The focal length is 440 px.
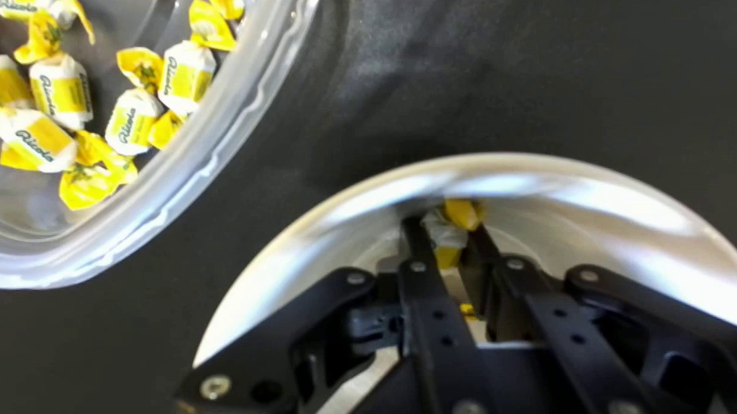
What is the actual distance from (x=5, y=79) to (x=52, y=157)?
0.111ft

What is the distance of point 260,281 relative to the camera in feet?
0.434

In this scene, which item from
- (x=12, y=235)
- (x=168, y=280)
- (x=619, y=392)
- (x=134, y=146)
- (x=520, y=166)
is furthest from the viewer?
(x=168, y=280)

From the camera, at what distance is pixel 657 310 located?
0.106 m

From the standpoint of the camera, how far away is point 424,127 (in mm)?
178

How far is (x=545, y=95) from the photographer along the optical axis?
0.572 ft

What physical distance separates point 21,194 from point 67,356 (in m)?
0.084

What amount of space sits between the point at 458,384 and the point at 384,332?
5.0cm

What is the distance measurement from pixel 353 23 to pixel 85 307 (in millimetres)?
171

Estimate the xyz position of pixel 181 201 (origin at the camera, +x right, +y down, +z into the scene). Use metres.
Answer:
(-0.057, -0.002, 0.134)

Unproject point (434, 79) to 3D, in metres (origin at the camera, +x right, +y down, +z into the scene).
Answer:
(0.026, -0.050, 0.174)

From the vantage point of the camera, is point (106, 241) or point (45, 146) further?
point (45, 146)

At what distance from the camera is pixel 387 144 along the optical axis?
0.590 ft

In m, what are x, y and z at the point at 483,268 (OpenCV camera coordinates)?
(0.035, 0.019, 0.134)

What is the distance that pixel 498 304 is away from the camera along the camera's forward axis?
4.78 inches

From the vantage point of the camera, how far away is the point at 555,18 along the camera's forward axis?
16.8 centimetres

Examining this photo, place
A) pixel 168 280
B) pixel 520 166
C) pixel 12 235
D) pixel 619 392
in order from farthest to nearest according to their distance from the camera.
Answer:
pixel 168 280
pixel 12 235
pixel 520 166
pixel 619 392

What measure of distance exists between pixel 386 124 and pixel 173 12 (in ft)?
0.299

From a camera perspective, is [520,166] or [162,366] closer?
[520,166]

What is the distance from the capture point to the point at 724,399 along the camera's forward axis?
8.9 cm

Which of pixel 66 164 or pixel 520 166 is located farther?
pixel 66 164

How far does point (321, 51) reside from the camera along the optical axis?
0.566ft

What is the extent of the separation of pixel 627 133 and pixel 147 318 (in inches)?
8.64
